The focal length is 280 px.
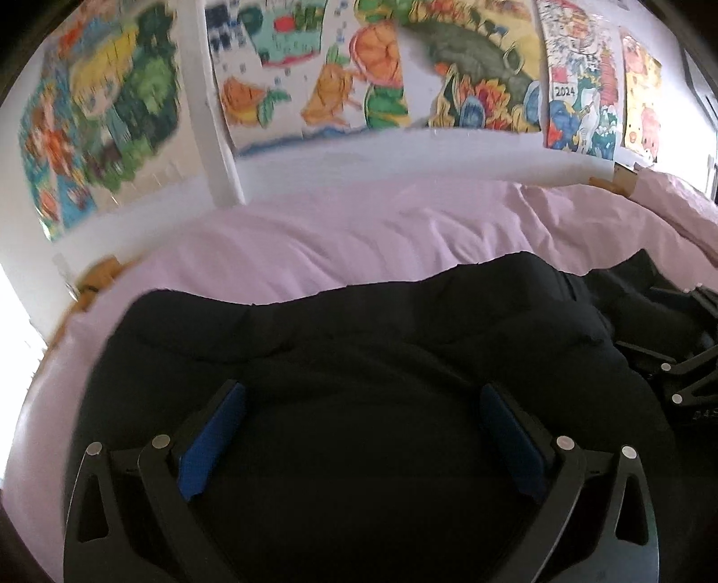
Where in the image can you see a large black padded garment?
(359,341)

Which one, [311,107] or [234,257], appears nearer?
[234,257]

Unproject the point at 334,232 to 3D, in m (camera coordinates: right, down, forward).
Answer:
(-0.025, -0.068, 0.260)

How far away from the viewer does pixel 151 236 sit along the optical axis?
0.379 m

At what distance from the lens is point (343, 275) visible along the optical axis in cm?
23.2

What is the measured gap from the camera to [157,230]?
0.376 metres

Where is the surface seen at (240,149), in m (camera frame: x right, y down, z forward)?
(-0.172, -0.221, 0.325)

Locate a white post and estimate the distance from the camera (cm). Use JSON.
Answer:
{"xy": [211, 112], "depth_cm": 27.8}

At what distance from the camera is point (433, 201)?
321 mm

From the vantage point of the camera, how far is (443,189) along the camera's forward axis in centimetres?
34.3

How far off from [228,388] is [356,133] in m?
0.373

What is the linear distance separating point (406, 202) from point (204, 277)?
24.1 cm

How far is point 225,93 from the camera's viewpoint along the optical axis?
26.4 cm

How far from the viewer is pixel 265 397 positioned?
0.112m

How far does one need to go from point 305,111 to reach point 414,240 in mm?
239

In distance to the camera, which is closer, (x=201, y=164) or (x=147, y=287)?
(x=147, y=287)

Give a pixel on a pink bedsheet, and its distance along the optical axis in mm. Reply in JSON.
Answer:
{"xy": [341, 242], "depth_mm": 250}

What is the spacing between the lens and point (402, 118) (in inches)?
13.20

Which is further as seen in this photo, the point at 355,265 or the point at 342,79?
the point at 342,79

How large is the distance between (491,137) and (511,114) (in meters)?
0.064
